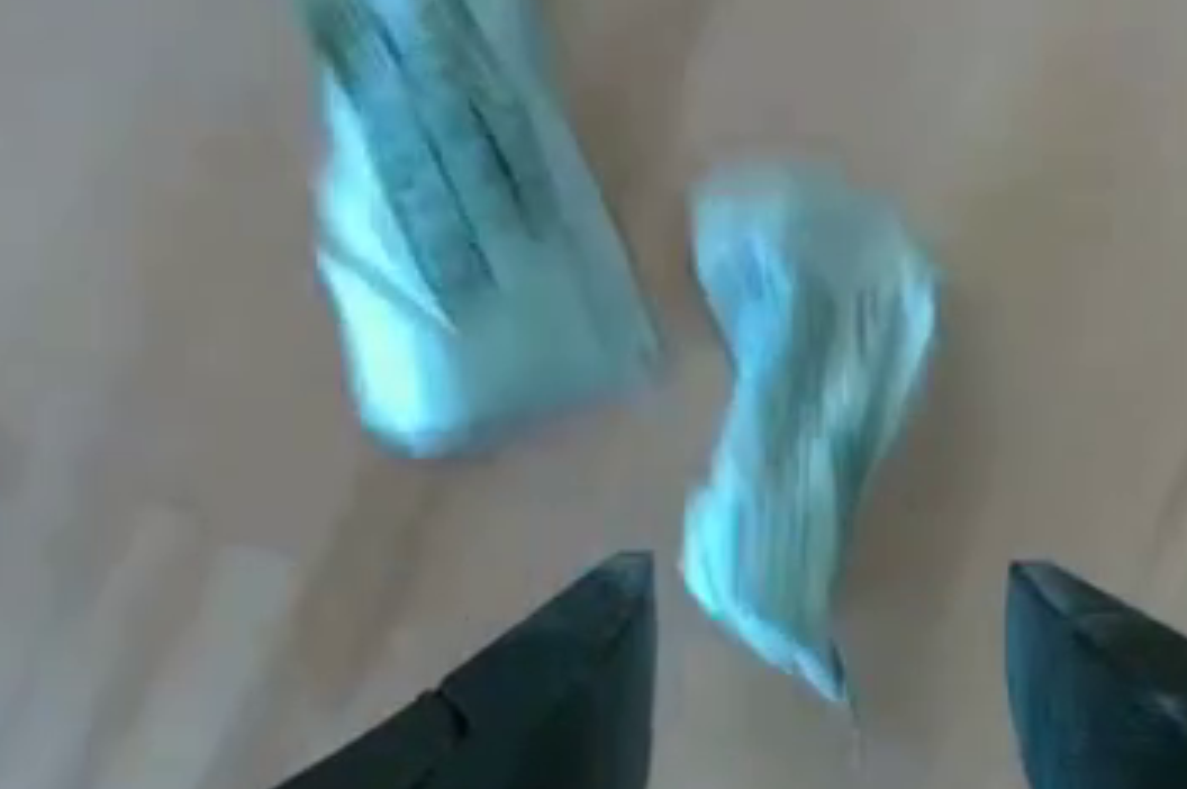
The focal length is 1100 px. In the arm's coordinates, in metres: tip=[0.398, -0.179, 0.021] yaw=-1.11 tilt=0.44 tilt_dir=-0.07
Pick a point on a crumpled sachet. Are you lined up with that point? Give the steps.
Crumpled sachet: pixel (807, 419)
Going straight down, the gripper lands at: (817, 608)
Error right in the image ≈ -0.001 m
Error up in the image ≈ 0.021 m
Image right, in the arm's axes = (cos(yaw), sin(yaw)) = (cos(-1.11), sin(-1.11)) = (0.445, -0.896)
Image up, in the arm's axes = (-sin(yaw), cos(yaw)) = (0.896, 0.445)
Move = error right × image right + error up × image up = -0.001 × (0.445, -0.896) + 0.021 × (0.896, 0.445) = (0.018, 0.010) m
Target = tip + move = (0.398, -0.179) + (0.018, 0.010) = (0.416, -0.169) m
Length of the move = √(0.018² + 0.010²) = 0.021 m
Lined up (within 0.02 m)? 0.021 ≥ 0.02, so no
